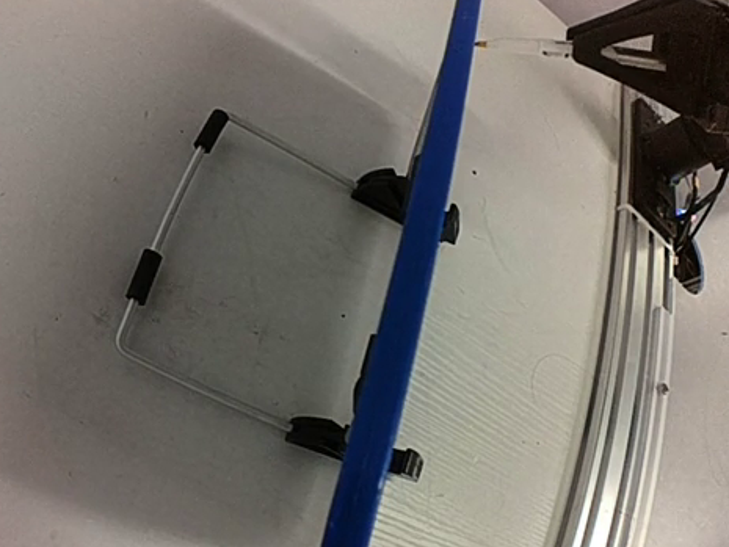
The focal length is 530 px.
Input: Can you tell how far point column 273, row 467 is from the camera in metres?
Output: 0.252 m
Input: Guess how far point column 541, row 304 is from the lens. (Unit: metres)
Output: 0.387 m
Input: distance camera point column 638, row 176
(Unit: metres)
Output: 0.514 m
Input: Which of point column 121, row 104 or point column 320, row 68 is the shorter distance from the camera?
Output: Point column 121, row 104
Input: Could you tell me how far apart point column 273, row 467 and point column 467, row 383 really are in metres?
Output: 0.138 m
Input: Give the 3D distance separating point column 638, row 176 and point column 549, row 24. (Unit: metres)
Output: 0.218 m
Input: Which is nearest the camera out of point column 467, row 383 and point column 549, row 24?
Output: Point column 467, row 383
